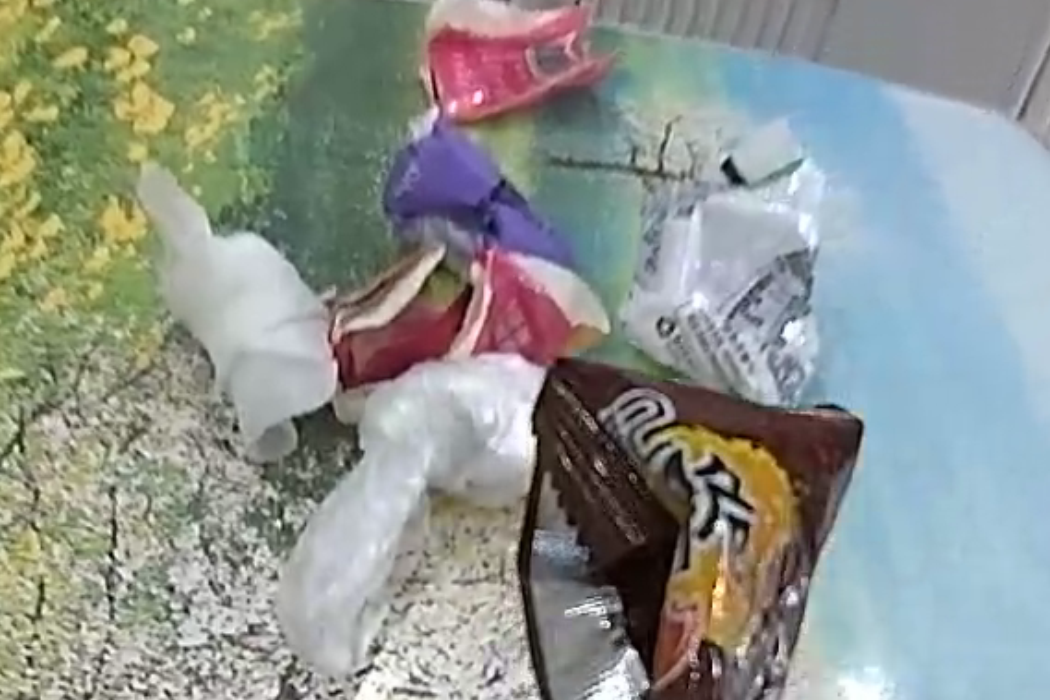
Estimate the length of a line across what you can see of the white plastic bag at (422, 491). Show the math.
True span ≈ 7.9 cm
Edge pixels: (332, 675), (490, 355)
Span in the image = √((490 − 332)² + (675 − 355)²) = 357 px
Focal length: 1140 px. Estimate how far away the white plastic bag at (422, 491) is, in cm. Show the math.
Distance from the camera = focal length × true span / span in the image = 1140 × 7.9 / 357 = 25.2 cm
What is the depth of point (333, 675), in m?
0.224
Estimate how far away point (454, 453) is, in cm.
24.8
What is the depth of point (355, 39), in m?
0.432
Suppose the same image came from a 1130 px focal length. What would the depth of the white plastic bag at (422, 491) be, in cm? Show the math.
Distance from the camera = focal length × true span / span in the image = 1130 × 7.9 / 357 = 25.0 cm
